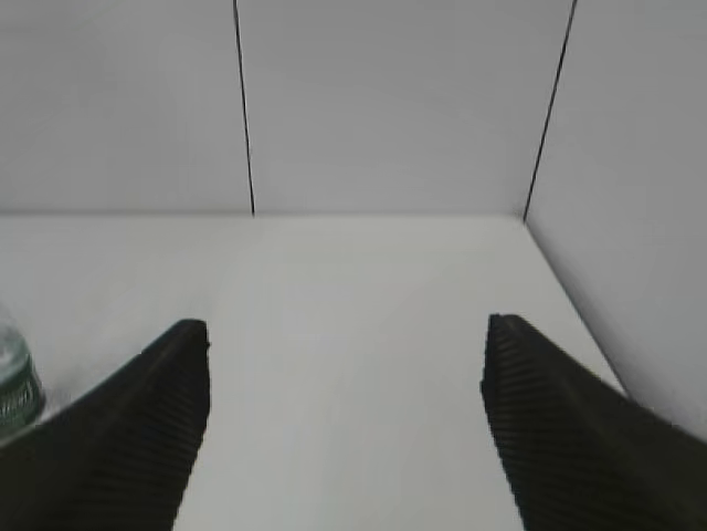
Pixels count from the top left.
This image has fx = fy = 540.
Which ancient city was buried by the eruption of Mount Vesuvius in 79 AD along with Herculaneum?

Pompeii

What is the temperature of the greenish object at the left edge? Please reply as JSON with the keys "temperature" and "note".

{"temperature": null, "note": "The photo can't show how warm or cold the object is, so I can't tell."}

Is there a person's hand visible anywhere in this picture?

No, there is no hand in view.

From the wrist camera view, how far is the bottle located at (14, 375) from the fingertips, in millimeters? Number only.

380

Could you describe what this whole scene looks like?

A plain white surface is surrounded by pale grey panels with dark seams between them. Two dark, ridged gripper fingers reach in from the lower corners, and a dark green, shiny, see-through-looking object is partly visible at the left edge. The rest of the surface looks empty.

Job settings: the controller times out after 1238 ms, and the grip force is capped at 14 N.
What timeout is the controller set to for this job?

1238 ms

